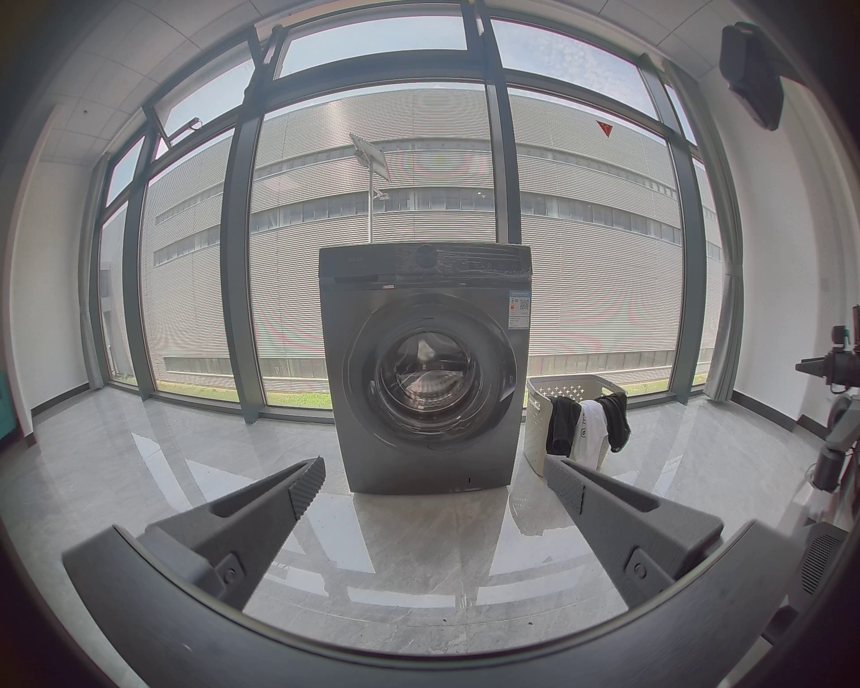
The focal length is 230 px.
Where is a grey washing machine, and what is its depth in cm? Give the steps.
Location: (425, 326)
Opposite edges: (327, 368), (526, 368)
Size in pixels = 526 - 327 = 199 px
Actual size ≈ 58.5 cm
Distance = focal length * actual size / size in pixels = 230 * 58.5 / 199 = 67.6 cm
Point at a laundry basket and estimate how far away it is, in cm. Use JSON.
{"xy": [578, 388], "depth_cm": 96.1}
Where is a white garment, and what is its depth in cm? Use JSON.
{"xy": [592, 431], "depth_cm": 67.7}
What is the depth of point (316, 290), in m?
1.173
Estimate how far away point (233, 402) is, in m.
1.296
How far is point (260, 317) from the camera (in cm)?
120.8
